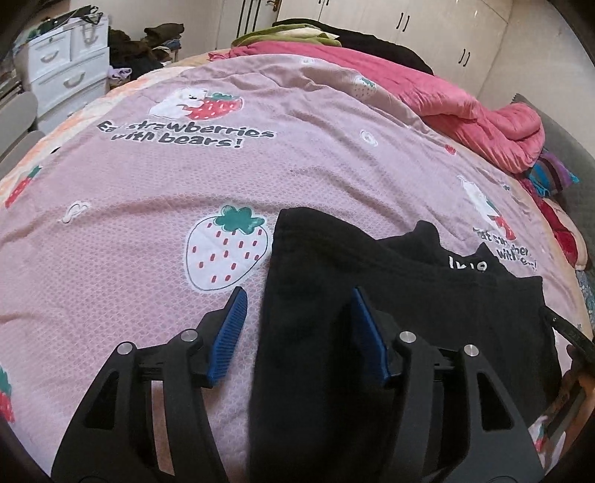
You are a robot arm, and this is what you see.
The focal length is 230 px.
The depth of pixel (178, 283) is 13cm.
The extra depth of pixel (238, 71) over pixel (221, 295) is 24cm.
Pixel (464, 322) is at a depth of 13cm.
Comparing how far pixel (422, 85) and pixel (163, 285) are from the camera, the farther is pixel (422, 85).
